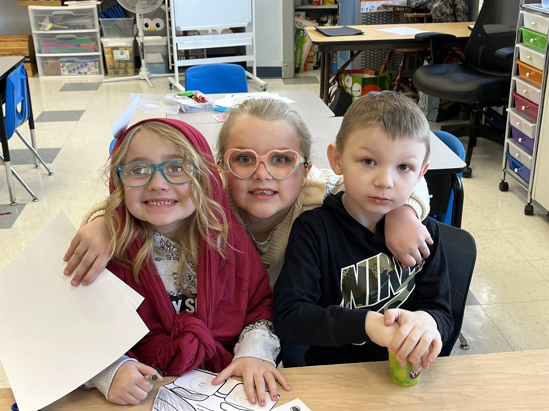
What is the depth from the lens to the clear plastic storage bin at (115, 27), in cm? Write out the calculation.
Edges: (101, 28), (135, 27)
True span parallel to the image plane ≈ 37.5 cm
Span in the image = √((135 - 101)² + (28 - 27)²) = 34 px
Focal length ≈ 550 px
Distance from the camera = focal length · true span / span in the image = 550 · 37.5 / 34 = 606.6 cm
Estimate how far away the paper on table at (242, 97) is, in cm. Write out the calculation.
Edges: (214, 103), (291, 99)
True span parallel to the image plane ≈ 36.7 cm
Span in the image = √((291 - 214)² + (103 - 99)²) = 77 px
Distance from the camera = focal length · true span / span in the image = 550 · 36.7 / 77 = 262.1 cm
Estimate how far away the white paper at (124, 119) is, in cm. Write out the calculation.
Edges: (138, 101), (111, 134)
True span parallel to the image plane ≈ 7.9 cm
Span in the image = √((138 - 111)² + (134 - 101)²) = 43 px
Distance from the camera = focal length · true span / span in the image = 550 · 7.9 / 43 = 101.0 cm
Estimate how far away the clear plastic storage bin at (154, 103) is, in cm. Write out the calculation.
Edges: (131, 101), (178, 104)
True span parallel to the image plane ≈ 21.0 cm
Span in the image = √((178 - 131)² + (104 - 101)²) = 47 px
Distance from the camera = focal length · true span / span in the image = 550 · 21.0 / 47 = 245.7 cm
